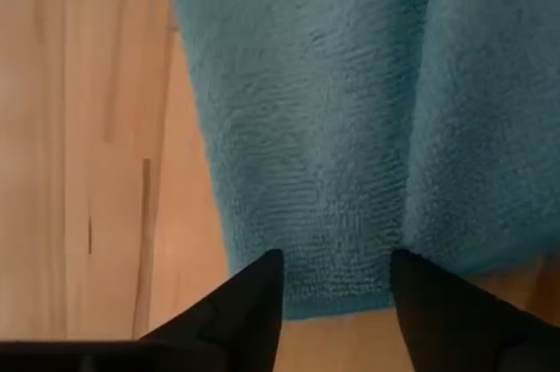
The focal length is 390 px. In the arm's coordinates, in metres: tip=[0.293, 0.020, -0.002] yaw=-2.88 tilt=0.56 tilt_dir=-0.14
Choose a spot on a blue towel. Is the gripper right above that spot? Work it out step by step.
Blue towel: pixel (445, 122)
Spot straight below the gripper: (354, 266)
Error right in the picture: about 0.025 m
Error up in the picture: about 0.041 m
Picture right, in the arm's axes = (cos(yaw), sin(yaw)) = (cos(-2.88), sin(-2.88)) = (-0.966, -0.259)
Picture up, in the arm's axes = (-sin(yaw), cos(yaw)) = (0.259, -0.966)
Move = error right * picture right + error up * picture up = 0.025 * (-0.966, -0.259) + 0.041 * (0.259, -0.966) = (-0.014, -0.046) m
Goal = tip + move = (0.293, 0.020) + (-0.014, -0.046) = (0.279, -0.026) m
Length of the move = sqrt((-0.014)^2 + (-0.046)^2) = 0.048 m
Lined up (within 0.02 m)? 0.048 >= 0.02, so no
